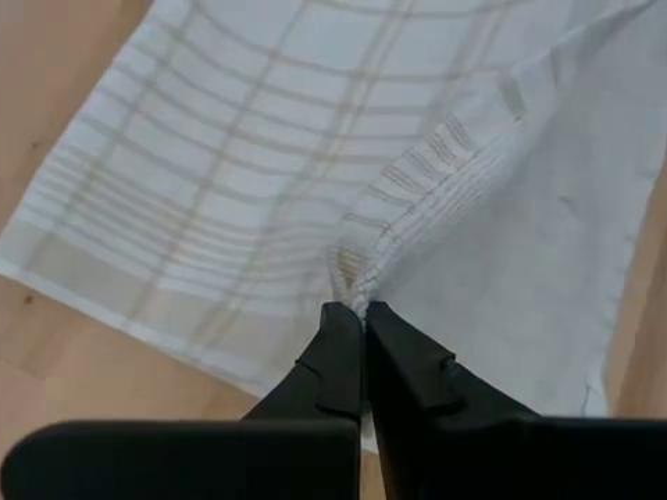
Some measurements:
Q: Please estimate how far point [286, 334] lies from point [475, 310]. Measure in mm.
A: 124 millimetres.
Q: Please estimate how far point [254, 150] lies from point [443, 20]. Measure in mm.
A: 176 millimetres.
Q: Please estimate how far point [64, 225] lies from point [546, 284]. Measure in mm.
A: 311 millimetres.
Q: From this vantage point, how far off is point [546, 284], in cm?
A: 31.0 centimetres.
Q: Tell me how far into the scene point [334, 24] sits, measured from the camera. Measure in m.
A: 0.321 metres.
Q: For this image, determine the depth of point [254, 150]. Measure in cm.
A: 29.1 centimetres.
